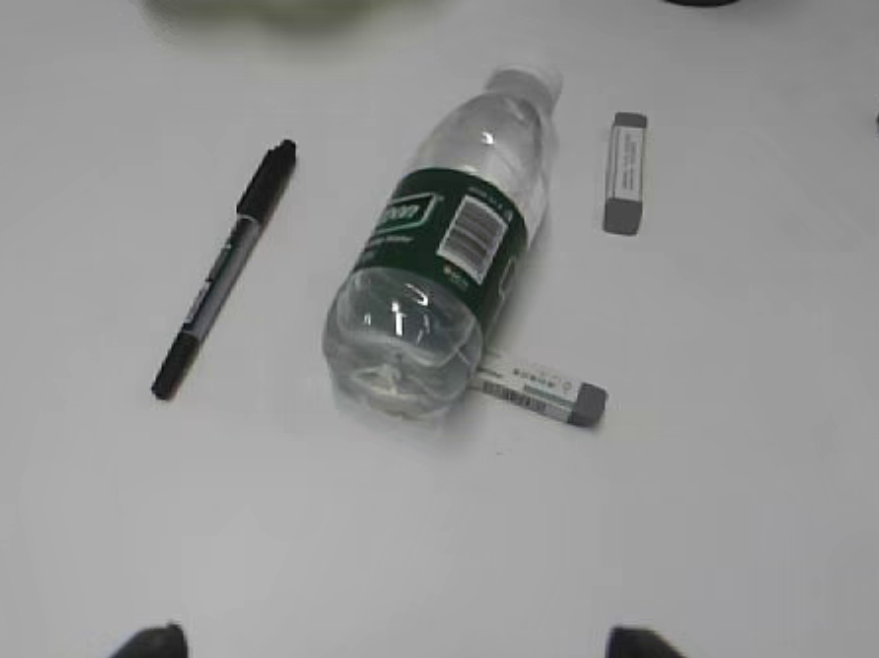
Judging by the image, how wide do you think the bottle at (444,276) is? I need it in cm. 6
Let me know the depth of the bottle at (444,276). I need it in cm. 35
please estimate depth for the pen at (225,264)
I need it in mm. 406
